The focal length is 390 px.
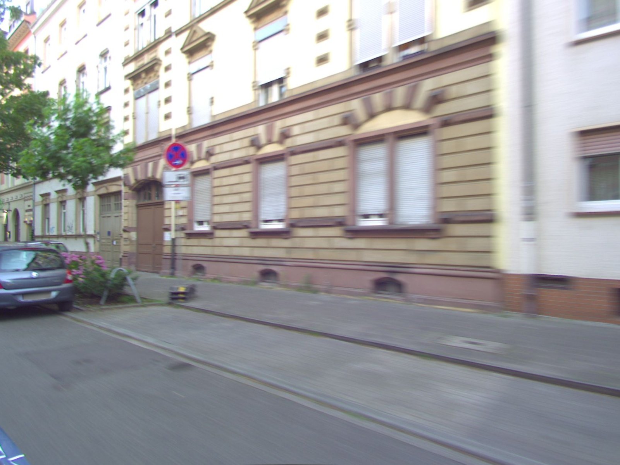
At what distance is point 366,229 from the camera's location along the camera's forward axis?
8884mm

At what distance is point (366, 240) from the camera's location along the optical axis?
29.2 feet

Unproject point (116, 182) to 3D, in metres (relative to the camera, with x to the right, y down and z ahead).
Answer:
(-8.60, -2.14, 16.74)

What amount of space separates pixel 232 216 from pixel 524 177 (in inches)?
309

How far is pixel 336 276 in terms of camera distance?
30.7 ft

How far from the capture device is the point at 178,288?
431 inches

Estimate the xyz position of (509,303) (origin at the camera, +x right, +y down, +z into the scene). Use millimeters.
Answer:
(3579, 1243, 7142)

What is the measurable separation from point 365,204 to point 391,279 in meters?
1.80

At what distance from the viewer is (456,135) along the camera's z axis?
775 cm

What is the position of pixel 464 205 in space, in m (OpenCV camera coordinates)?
(2.97, -0.51, 7.60)

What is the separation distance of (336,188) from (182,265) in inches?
271

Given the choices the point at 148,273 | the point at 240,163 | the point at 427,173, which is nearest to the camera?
the point at 427,173

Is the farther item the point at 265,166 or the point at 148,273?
the point at 148,273

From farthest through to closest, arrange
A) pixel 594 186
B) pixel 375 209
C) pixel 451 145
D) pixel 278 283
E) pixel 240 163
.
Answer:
1. pixel 240 163
2. pixel 278 283
3. pixel 375 209
4. pixel 451 145
5. pixel 594 186

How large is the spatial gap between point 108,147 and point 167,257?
5.18 meters

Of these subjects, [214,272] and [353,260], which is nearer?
[353,260]

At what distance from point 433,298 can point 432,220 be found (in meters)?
1.55

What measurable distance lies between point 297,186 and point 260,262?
241 centimetres

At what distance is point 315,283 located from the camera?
9.72 m

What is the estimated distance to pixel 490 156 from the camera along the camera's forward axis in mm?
7321

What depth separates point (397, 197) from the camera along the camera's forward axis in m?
8.60

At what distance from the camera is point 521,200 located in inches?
277

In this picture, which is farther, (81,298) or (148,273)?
(148,273)
